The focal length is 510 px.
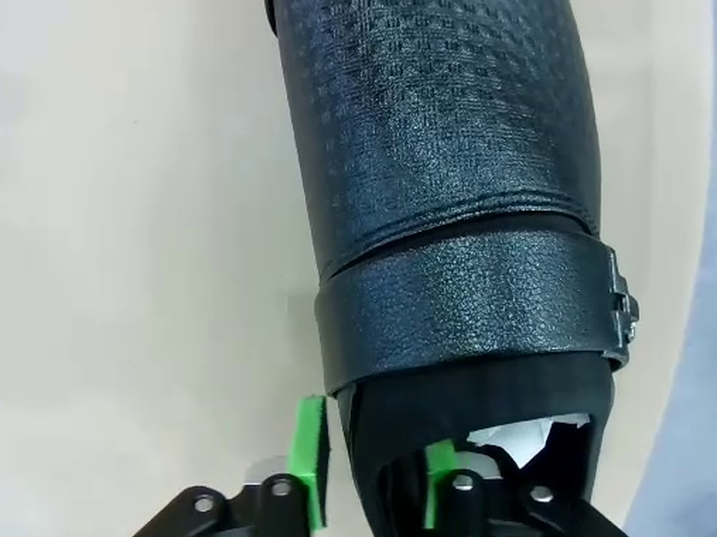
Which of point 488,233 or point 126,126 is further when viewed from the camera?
point 126,126

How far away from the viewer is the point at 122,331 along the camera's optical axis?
0.644 feet

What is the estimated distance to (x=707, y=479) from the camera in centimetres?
141.7

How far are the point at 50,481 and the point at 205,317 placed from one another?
16.3 cm

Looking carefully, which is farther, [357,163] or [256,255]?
[256,255]

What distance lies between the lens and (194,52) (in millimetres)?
154

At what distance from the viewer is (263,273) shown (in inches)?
7.24

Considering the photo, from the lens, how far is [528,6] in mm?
105

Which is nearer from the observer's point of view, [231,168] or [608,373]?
[608,373]

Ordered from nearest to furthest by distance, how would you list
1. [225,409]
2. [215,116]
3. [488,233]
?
[488,233] → [215,116] → [225,409]

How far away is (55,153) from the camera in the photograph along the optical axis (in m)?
0.167

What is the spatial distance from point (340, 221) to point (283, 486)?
5.7 centimetres

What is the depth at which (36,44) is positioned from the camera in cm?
15.1

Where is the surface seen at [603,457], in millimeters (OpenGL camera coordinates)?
(118, -91, -216)

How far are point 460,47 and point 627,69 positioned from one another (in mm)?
90

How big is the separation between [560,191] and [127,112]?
0.143 meters

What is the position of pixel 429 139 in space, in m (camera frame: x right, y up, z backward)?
(0.014, 0.025, -0.096)

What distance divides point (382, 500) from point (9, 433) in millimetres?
237

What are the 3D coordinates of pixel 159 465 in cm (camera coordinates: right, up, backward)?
(-9.9, -9.6, -22.7)

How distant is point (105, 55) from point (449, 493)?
0.170 metres

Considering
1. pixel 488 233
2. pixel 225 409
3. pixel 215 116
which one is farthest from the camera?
pixel 225 409

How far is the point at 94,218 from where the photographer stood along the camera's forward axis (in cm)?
17.7

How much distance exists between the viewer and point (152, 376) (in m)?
0.205
